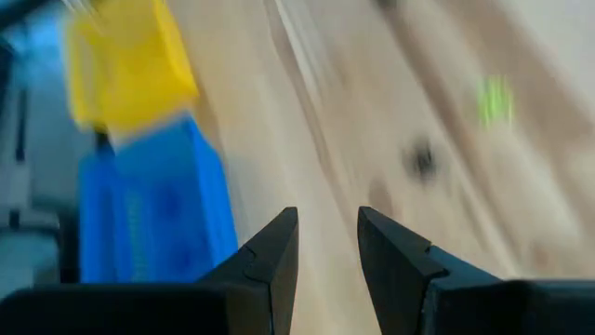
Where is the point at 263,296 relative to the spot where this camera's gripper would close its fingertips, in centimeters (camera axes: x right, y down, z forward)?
(-1.7, 0.4, -5.7)

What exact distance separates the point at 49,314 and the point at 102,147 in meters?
0.362

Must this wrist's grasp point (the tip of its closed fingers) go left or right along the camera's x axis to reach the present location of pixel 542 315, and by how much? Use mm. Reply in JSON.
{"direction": "right", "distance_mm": 18}

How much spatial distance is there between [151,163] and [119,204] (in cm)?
4.6

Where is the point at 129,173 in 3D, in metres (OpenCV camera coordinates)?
(-0.159, 0.006, 0.274)

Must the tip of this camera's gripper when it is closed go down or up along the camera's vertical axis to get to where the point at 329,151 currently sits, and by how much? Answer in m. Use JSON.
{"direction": "up", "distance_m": 0.032}

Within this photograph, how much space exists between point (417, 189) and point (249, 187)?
0.140 meters

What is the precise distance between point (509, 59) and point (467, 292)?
250mm

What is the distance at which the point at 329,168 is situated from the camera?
0.250 metres

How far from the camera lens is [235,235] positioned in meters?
0.255

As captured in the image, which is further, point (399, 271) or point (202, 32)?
point (202, 32)

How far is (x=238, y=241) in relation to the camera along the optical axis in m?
0.257

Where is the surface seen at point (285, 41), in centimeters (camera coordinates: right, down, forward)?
(-1.7, -12.7, 30.4)

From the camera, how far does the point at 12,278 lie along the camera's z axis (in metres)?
0.614

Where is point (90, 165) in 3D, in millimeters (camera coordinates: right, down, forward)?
(-180, -2, 253)

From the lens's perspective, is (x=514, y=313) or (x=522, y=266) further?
(x=522, y=266)

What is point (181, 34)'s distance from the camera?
0.355 m

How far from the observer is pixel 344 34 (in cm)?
28.4

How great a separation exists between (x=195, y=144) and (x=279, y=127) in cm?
8.0

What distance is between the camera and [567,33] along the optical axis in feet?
0.734

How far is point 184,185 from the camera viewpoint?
0.286 m

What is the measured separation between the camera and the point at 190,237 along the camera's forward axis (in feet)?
0.885

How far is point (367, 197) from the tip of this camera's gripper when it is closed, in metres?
0.131

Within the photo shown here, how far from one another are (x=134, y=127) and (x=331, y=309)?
26.4cm

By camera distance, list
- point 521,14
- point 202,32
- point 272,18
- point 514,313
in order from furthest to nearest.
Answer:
1. point 202,32
2. point 272,18
3. point 521,14
4. point 514,313

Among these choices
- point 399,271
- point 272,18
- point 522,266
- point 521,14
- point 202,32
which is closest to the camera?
point 399,271

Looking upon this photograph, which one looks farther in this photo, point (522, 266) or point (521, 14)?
point (521, 14)
